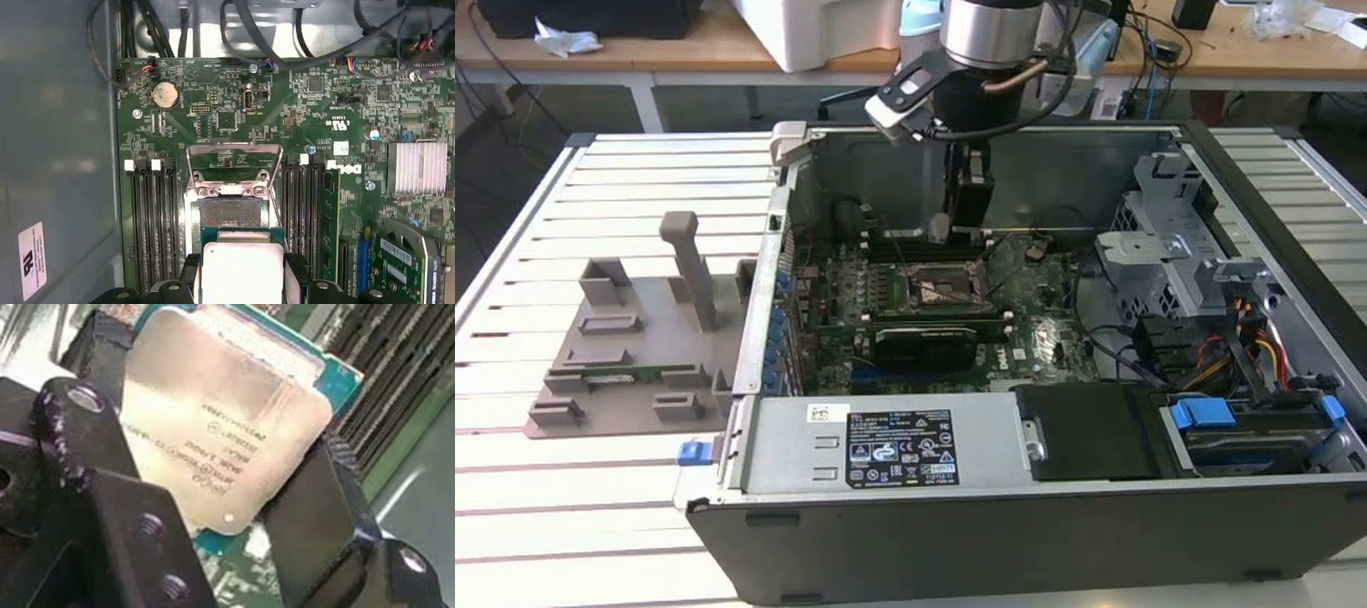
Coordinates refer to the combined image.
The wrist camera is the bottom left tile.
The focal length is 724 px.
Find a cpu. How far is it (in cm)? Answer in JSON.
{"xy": [222, 423], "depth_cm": 14.7}
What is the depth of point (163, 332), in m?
0.139
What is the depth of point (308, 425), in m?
0.148
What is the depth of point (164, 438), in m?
0.148
